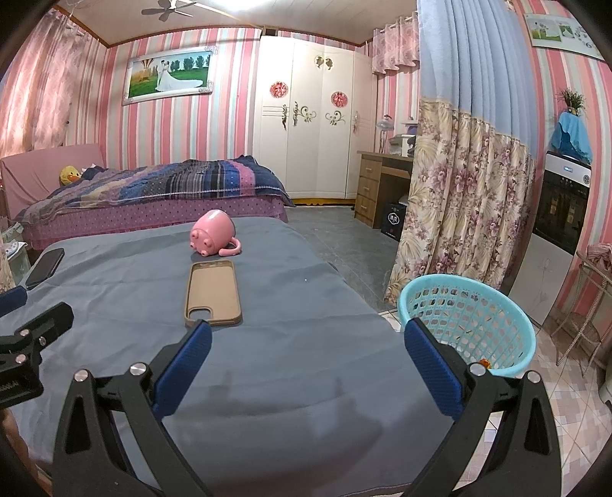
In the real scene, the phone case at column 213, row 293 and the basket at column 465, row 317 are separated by 46.2 cm, point to point.
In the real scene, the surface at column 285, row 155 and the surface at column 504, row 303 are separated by 259.8 cm, point to point.
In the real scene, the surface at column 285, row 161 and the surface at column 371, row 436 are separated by 270.5 cm, point to point.
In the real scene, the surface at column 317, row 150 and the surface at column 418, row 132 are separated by 204.7 cm, point to point.
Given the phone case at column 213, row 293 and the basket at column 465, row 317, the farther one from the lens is the basket.
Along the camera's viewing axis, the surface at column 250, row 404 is 17.4 cm out.
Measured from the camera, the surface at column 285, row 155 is 253.9 cm away.
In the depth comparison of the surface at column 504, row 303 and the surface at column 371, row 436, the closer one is the surface at column 371, row 436.
